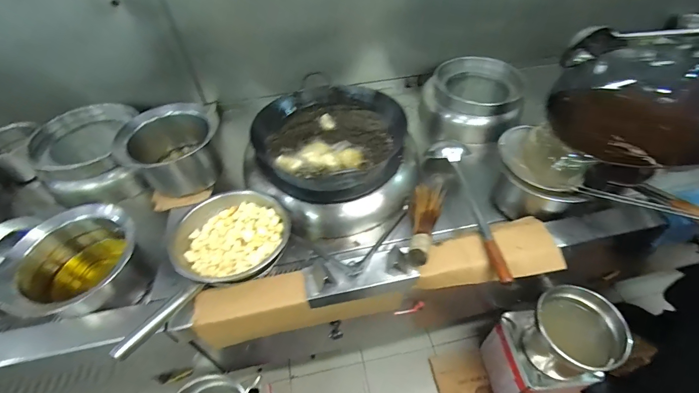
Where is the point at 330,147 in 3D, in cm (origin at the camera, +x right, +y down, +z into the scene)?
(-5.4, -13.8, 94.4)

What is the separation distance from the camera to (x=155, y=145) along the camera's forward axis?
1076 millimetres

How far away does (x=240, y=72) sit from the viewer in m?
1.554

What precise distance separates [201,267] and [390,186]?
0.568m

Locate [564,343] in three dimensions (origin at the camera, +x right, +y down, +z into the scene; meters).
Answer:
(0.668, 0.455, 1.023)

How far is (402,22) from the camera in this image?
168.0 cm

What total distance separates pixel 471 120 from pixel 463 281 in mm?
727

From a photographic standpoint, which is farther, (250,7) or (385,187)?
(250,7)

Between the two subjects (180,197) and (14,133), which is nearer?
(180,197)

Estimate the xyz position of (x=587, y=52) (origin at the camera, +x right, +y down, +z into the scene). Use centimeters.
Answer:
(71.3, -43.1, 97.9)

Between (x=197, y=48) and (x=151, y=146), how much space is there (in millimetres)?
549

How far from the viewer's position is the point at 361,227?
3.318 ft

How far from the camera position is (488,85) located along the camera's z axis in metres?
1.303

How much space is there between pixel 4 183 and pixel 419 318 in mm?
1690

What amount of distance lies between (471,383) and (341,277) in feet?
3.316

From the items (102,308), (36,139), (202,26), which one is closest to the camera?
(102,308)

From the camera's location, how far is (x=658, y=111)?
858 millimetres

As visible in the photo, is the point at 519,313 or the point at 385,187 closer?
the point at 385,187

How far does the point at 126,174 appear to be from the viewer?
1.131 meters

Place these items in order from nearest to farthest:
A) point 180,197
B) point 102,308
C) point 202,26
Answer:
point 102,308 → point 180,197 → point 202,26

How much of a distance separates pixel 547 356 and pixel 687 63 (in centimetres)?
89.7

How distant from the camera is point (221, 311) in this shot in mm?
765

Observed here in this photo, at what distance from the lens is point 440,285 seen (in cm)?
81.5
